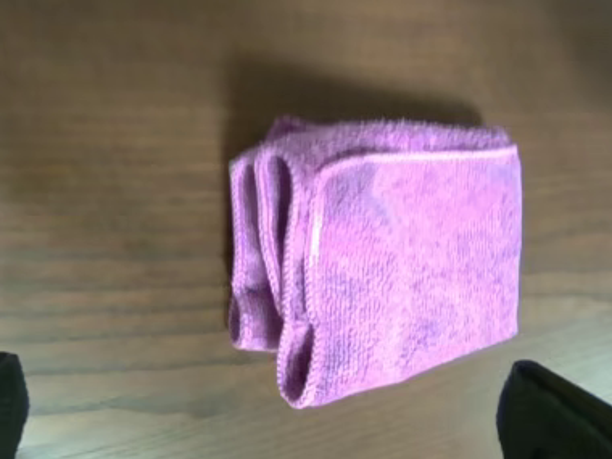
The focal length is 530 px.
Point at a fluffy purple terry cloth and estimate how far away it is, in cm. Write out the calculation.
Position in the image: (377, 203)
Edge pixels: (374, 386), (376, 122)
Size in the image = √((376 - 374)² + (386 - 122)²) = 264 px
Real size ≈ 10.8 cm
Depth = focal length × real size / size in the image = 530 × 10.8 / 264 = 21.7 cm
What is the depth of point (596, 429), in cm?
6.9
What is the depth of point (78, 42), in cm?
21.1
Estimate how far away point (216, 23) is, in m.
0.234
